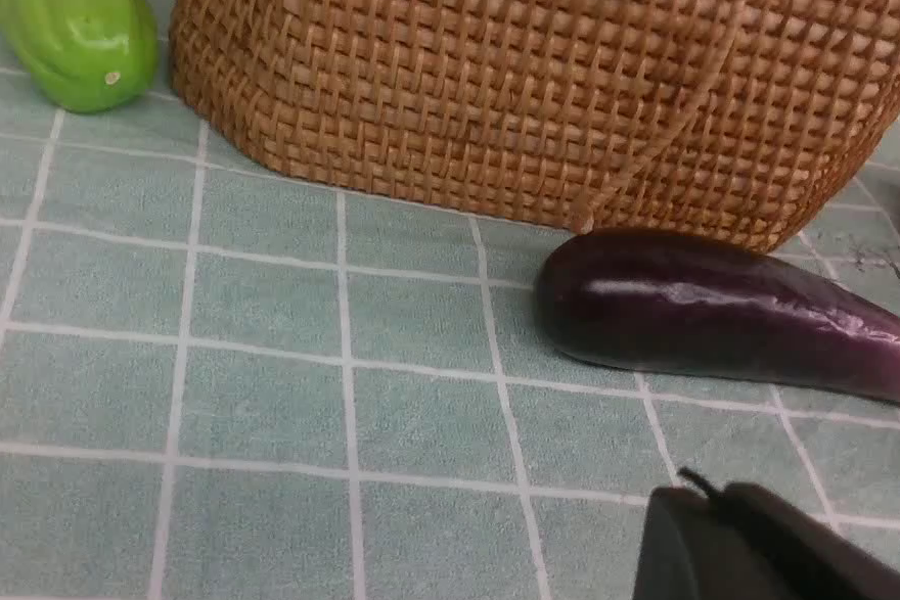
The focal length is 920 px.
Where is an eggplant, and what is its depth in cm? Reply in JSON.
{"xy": [741, 321], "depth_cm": 28.8}
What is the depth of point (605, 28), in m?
0.280
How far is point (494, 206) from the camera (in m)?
0.337
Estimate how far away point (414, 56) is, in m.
0.292
